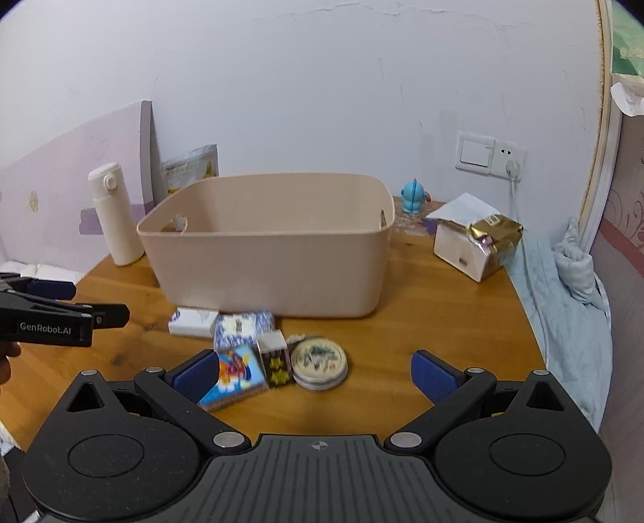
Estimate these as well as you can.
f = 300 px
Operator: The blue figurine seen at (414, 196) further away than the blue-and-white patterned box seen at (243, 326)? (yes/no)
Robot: yes
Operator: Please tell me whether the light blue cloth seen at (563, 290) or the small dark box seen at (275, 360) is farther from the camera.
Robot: I think the light blue cloth.
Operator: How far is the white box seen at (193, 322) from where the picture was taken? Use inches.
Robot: I'd say 12.8 inches.
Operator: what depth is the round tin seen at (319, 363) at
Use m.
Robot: 0.270 meters, roughly.
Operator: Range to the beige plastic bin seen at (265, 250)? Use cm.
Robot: 27.9 centimeters or so.
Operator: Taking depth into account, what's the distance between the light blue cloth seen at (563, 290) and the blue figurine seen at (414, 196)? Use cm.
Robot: That's roughly 35.6 centimeters.
